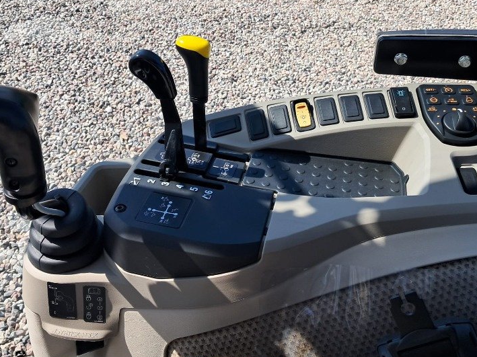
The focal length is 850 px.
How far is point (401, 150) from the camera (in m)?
1.240
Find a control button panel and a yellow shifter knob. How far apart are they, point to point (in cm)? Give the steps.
Control button panel: pixel (453, 113), depth ≈ 119.8 cm
Yellow shifter knob: pixel (197, 81), depth ≈ 111.0 cm
Gap in the image plane ≈ 35.8 cm
Depth gap = 119.8 − 111.0 = 8.8 cm
Total distance = √(gap in the image plane² + depth gap²) = √(35.8² + 8.8²) = 36.9 cm
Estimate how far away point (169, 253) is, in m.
1.052
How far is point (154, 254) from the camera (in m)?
1.053
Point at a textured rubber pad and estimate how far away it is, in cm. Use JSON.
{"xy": [323, 176], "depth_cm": 125.3}
